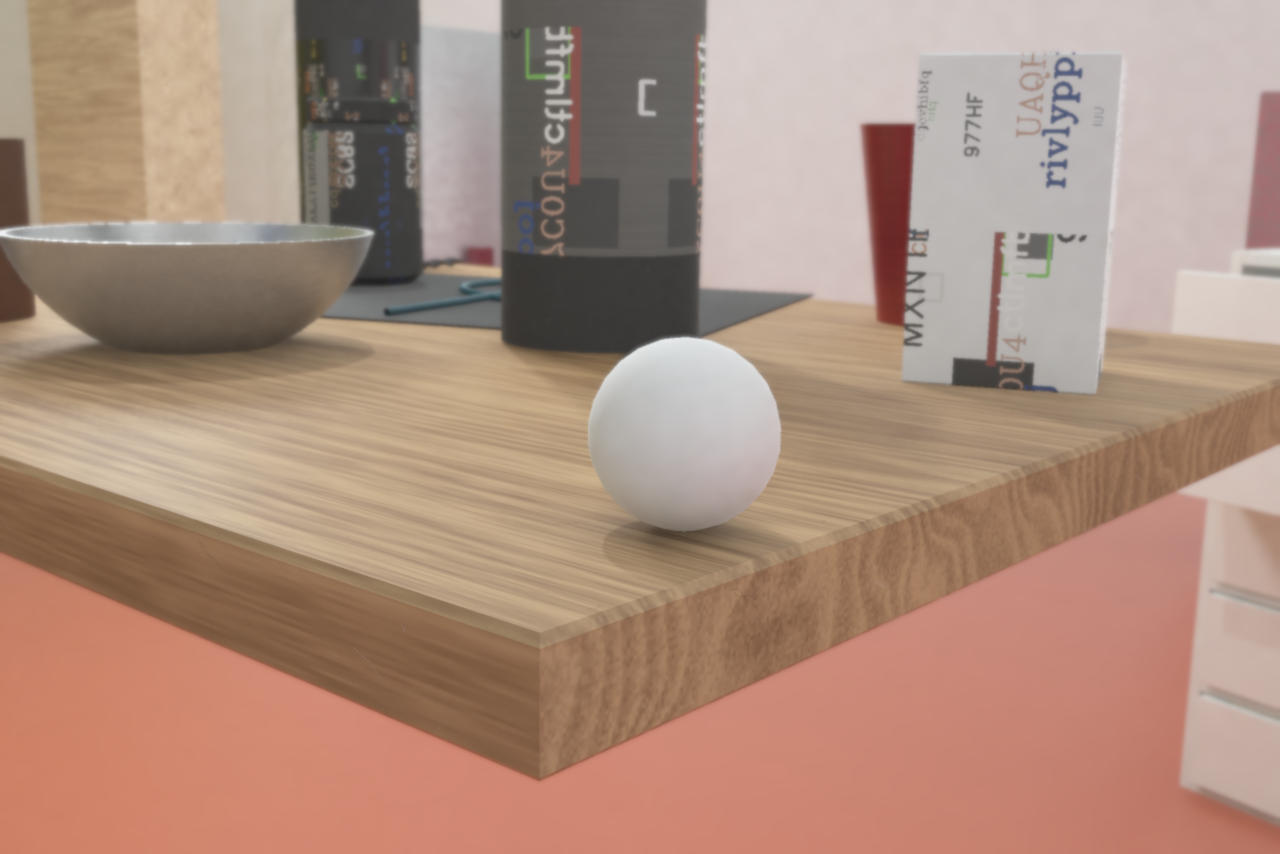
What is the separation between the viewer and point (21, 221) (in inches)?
26.22

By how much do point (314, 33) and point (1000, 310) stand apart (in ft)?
1.999

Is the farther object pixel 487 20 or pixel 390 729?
pixel 487 20

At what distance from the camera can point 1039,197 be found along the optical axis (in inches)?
19.81

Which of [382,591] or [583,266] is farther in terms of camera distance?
[583,266]

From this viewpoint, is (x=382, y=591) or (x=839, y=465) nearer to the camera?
(x=382, y=591)

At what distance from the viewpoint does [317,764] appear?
173.3cm

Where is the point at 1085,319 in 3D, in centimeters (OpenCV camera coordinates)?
(16.0, -3.9, 50.5)

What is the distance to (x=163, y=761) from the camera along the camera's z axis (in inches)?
68.28

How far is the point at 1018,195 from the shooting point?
0.505 meters

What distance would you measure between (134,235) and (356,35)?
354mm

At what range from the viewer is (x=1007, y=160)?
505 mm

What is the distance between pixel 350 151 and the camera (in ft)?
2.689

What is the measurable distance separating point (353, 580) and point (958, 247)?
0.307 metres

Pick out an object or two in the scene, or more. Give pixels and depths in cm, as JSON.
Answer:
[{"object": "box", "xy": [1012, 219], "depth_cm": 50.8}, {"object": "ball", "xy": [684, 434], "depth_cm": 29.5}]

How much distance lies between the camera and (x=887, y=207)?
27.28 inches

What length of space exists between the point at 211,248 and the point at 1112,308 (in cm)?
384.8

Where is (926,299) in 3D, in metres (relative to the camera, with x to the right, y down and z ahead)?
(0.107, -0.048, 0.523)
